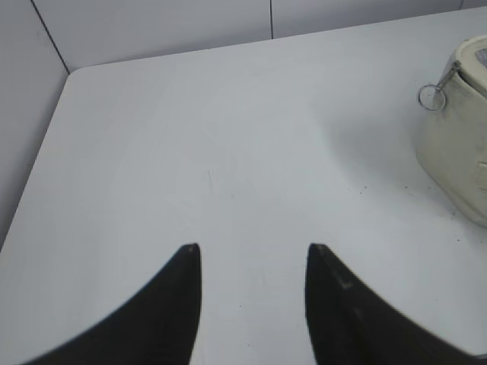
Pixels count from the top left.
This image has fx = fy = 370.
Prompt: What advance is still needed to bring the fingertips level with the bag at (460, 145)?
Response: That'd be 25.2 centimeters.

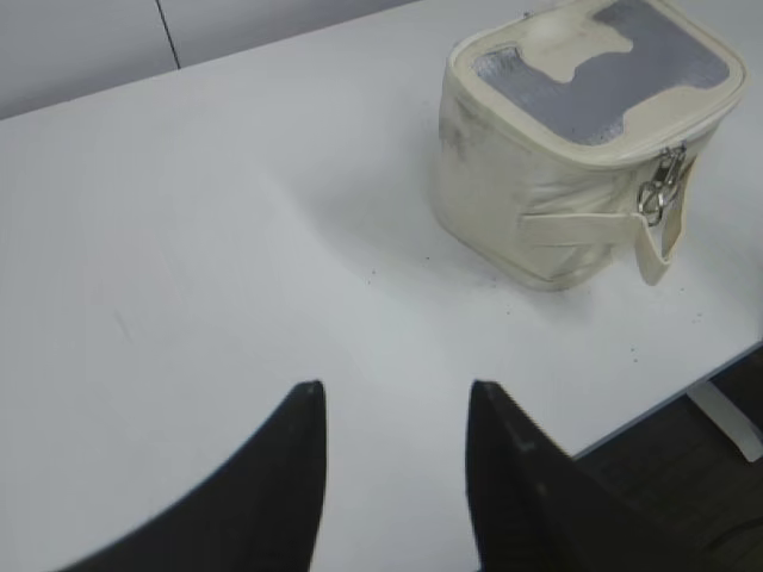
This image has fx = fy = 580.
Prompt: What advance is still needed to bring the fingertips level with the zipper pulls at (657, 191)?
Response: That'd be 27.1 centimeters.

